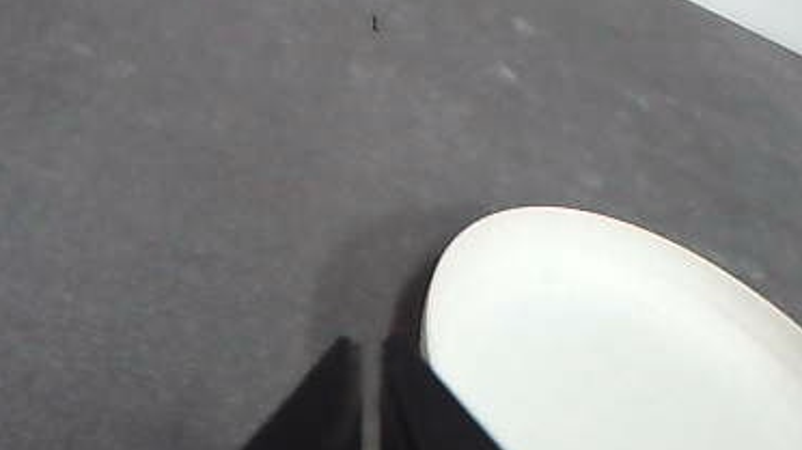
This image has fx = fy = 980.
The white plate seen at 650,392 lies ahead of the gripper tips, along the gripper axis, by 7.5 inches.
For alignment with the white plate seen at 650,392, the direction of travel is right.
